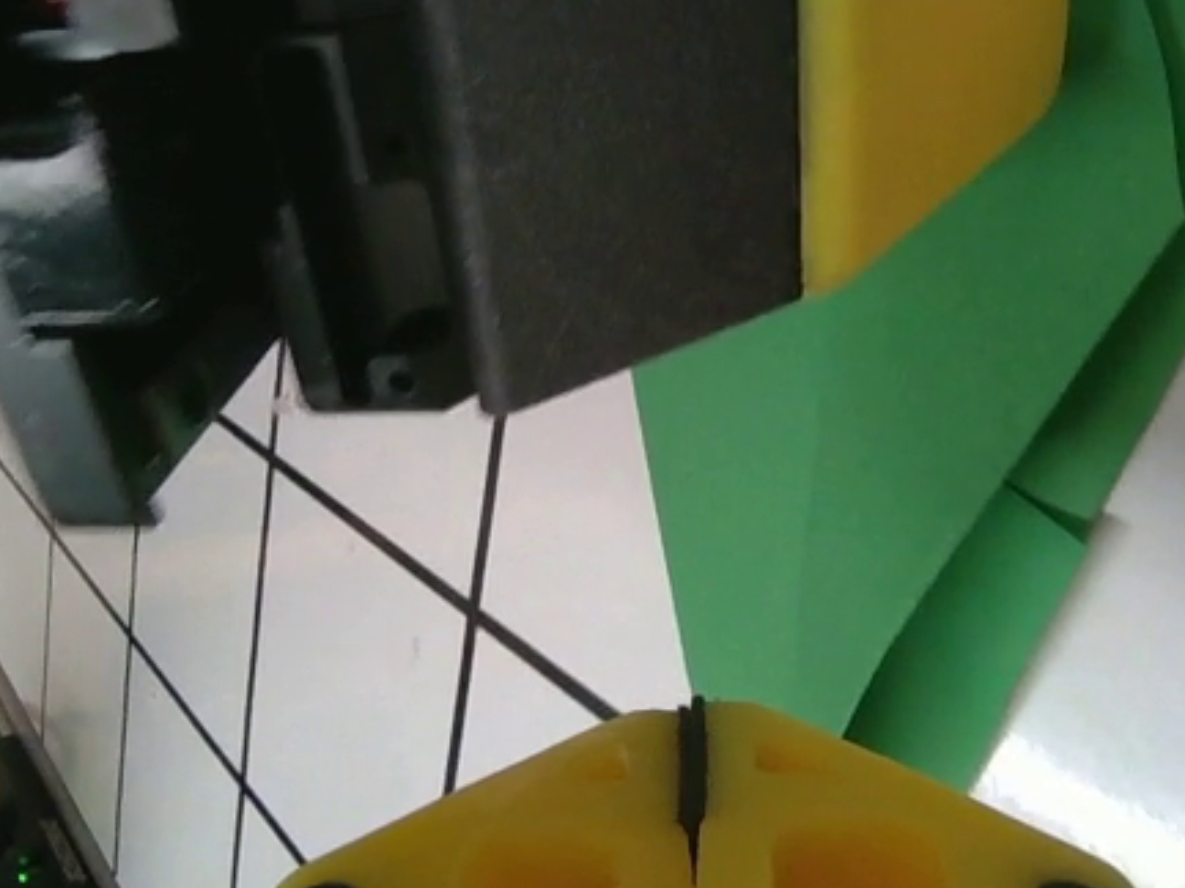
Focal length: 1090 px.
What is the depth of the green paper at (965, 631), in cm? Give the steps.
True span ≈ 1.6 cm
Opposite edges: (919, 608), (1029, 663)
Apparent span = √((1029 - 919)² + (663 - 608)²) = 123 px
Depth = focal length × true span / apparent span = 1090 × 1.6 / 123 = 14.2 cm
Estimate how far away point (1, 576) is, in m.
0.52
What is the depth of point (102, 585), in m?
0.41
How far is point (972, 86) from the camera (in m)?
0.11
